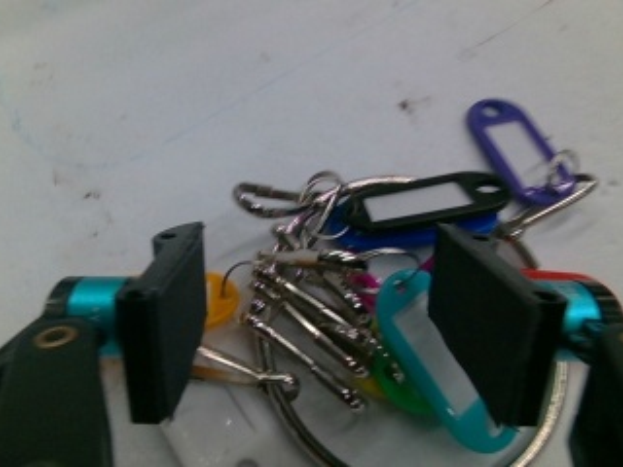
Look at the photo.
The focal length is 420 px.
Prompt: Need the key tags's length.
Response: ~49 mm

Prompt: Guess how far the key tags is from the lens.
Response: ~123 mm

